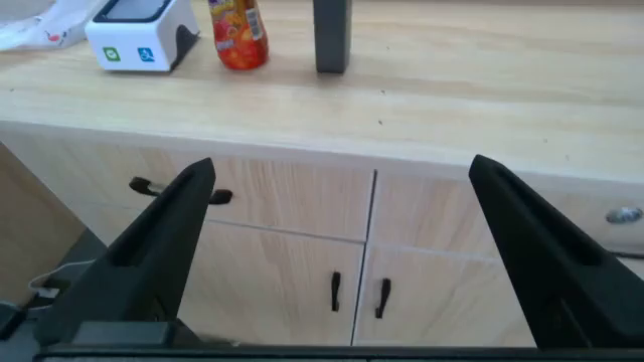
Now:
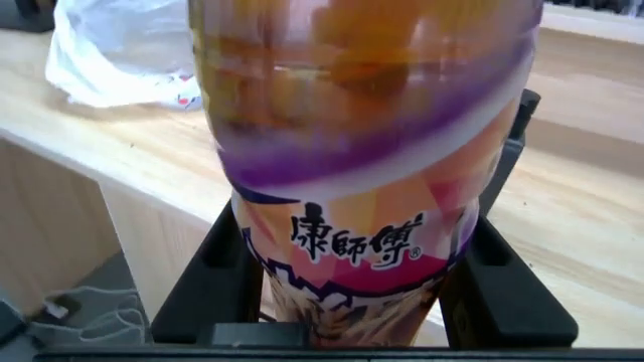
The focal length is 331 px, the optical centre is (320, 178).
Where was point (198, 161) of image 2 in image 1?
[81, 87]
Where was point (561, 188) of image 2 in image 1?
[422, 28]
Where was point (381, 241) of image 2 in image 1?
out of view
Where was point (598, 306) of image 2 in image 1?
[433, 106]
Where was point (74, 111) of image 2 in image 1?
out of view
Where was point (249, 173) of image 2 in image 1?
out of view
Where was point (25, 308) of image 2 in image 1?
[18, 299]
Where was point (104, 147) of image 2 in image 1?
out of view
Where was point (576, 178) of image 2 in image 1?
[436, 17]
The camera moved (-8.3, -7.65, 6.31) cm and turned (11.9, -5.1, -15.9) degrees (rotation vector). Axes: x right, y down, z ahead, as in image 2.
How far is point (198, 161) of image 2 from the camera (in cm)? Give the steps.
In image 1: (81, 87)
Lens distortion: small
Without the rotation = (81, 87) rotated by (-11.9, 5.1, 15.9) degrees = (154, 109)
Parallax in y = 109 - 161 = -52 px
Pixels from centre = 109 - 178 = -69 px
Depth = (focal length · move down - pixels from centre · move ahead) / parallax = (331 · (-7.65) - (-69) · 6.31) / (-52) = (-2532.15 - (-435.39)) / (-52) = -2096.76 / (-52) = 40.3 cm
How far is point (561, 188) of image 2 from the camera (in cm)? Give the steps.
In image 1: (422, 28)
Lens distortion: small
Without the rotation = (422, 28) rotated by (-11.9, 5.1, 15.9) degrees = (475, 136)
Parallax in x = 475 - 561 = -86 px
Pixels from centre = 475 - 320 = 155 px
Depth = (focal length · move right - pixels from centre · move ahead) / parallax = (331 · (-8.3) - 155 · 6.31) / (-86) = (-2747.3 - 978.05) / (-86) = -3725.35 / (-86) = 43.3 cm
